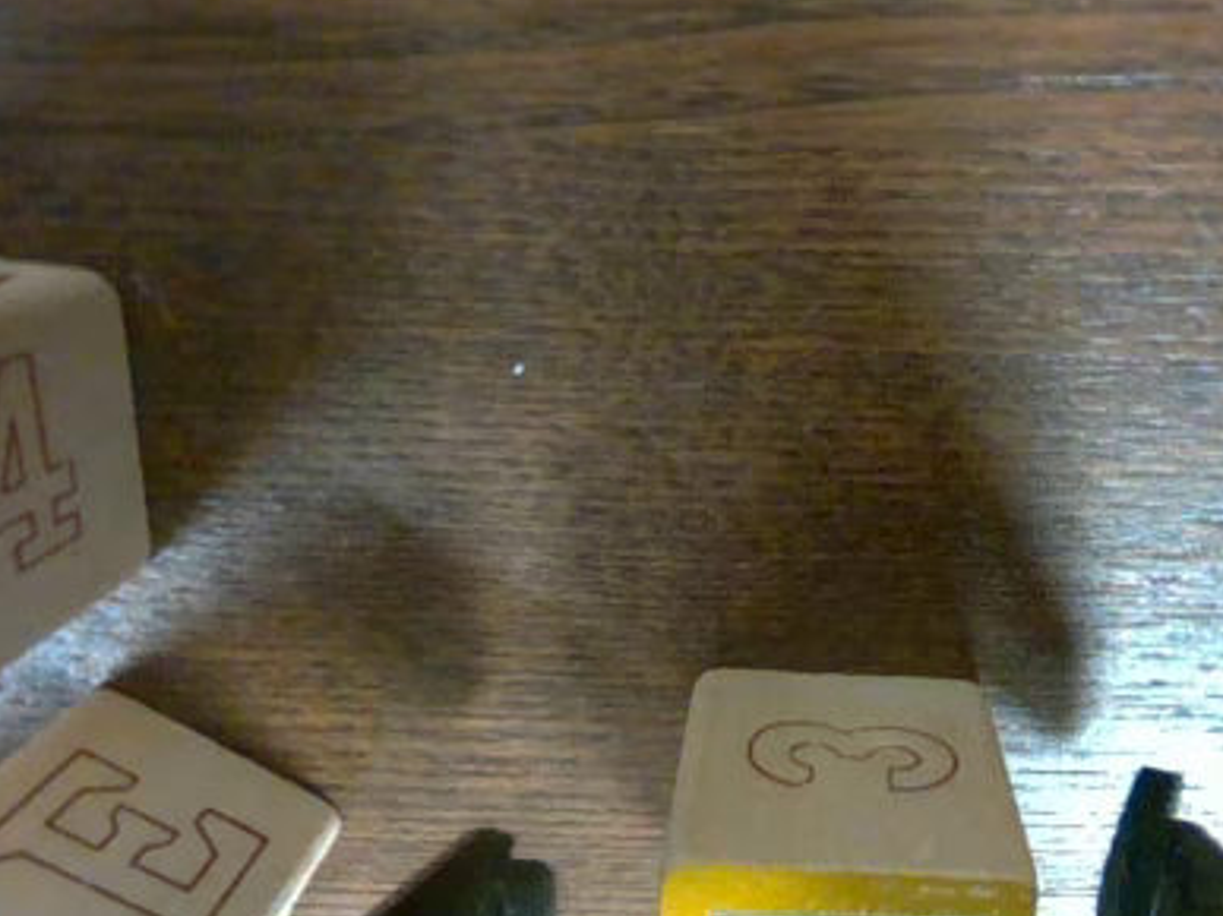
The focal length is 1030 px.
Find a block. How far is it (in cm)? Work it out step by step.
Position in the image: (851, 876)
Endpoints: (665, 878), (1034, 878)
Apparent span = 1034 − 665 = 369 px
True span ≈ 3.0 cm
Distance = focal length × true span ÷ apparent span = 1030 × 3.0 ÷ 369 = 8.4 cm
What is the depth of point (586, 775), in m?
0.113
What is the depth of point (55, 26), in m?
0.087
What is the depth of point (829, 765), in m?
0.094
